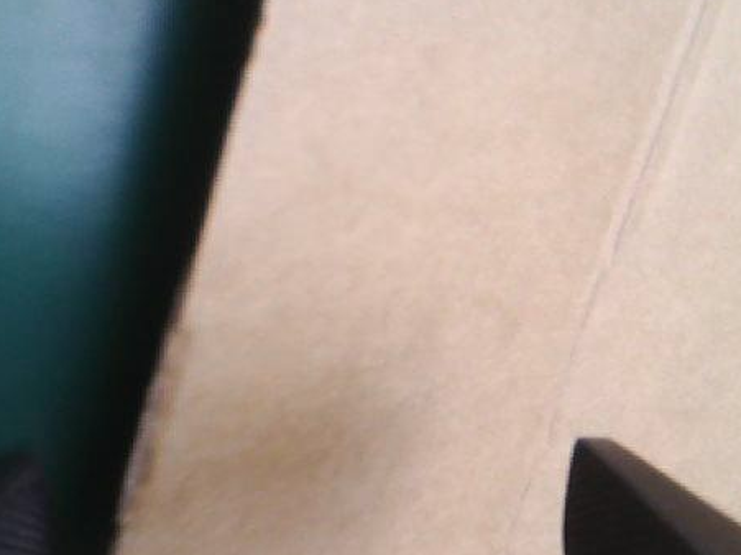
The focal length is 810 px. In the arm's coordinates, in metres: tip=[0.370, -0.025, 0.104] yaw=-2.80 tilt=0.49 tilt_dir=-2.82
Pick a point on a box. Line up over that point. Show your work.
Box: at (439, 266)
Spot straight below the gripper: (273, 466)
Gap right in the picture ≈ 0.034 m
Gap up in the picture ≈ 0.026 m
Picture right, in the arm's axes = (cos(yaw), sin(yaw)) = (cos(-2.80), sin(-2.80)) = (-0.942, -0.335)
Picture up, in the arm's axes = (-sin(yaw), cos(yaw)) = (0.335, -0.942)
Move = gap right · picture right + gap up · picture up = 0.034 · (-0.942, -0.335) + 0.026 · (0.335, -0.942) = (-0.023, -0.036) m
New position = tip + move = (0.370, -0.025) + (-0.023, -0.036) = (0.347, -0.061) m
Length of the move = √((-0.023)² + (-0.036)²) = 0.043 m
Lined up to begin with (within 0.02 m)? 0.043 ≥ 0.02, so no
